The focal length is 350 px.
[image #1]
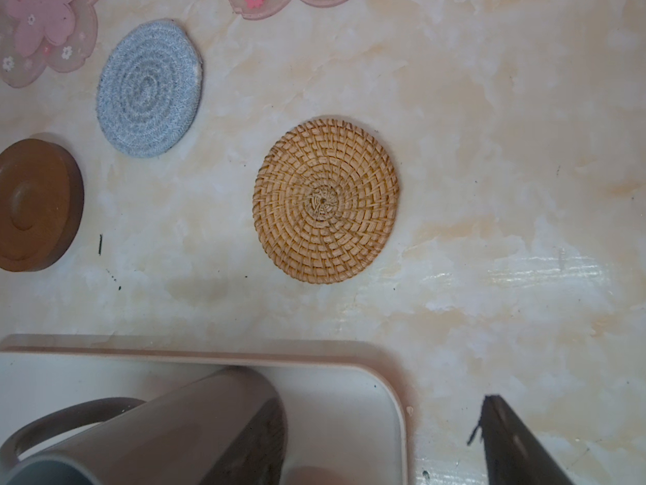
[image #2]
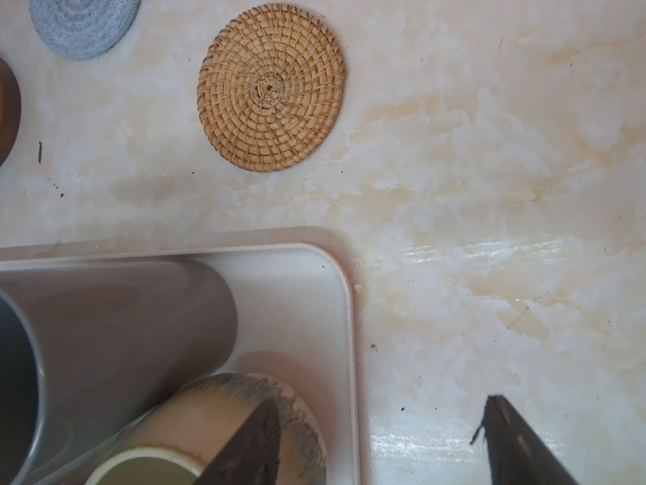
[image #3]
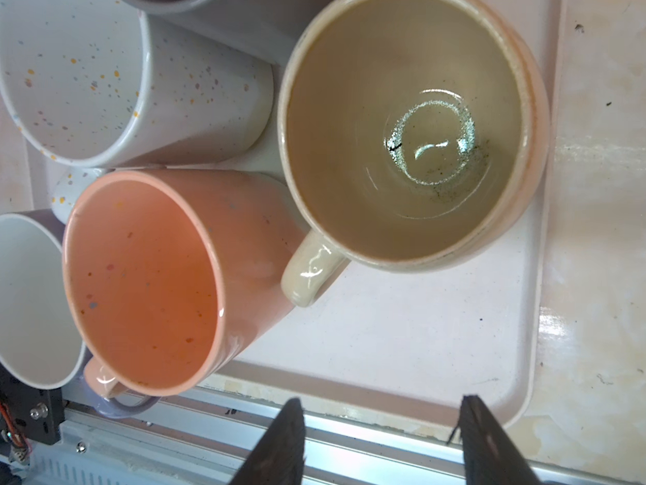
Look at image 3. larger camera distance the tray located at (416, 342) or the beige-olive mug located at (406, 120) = The tray
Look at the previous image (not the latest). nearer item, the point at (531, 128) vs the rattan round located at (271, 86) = The point at (531, 128)
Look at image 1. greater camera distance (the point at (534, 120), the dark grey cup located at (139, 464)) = The point at (534, 120)
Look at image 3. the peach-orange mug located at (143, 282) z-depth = 20.4 centimeters
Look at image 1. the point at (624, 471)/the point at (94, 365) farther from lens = The point at (94, 365)
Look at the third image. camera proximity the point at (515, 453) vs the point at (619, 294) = The point at (515, 453)
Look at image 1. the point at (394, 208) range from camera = 22.2 centimeters
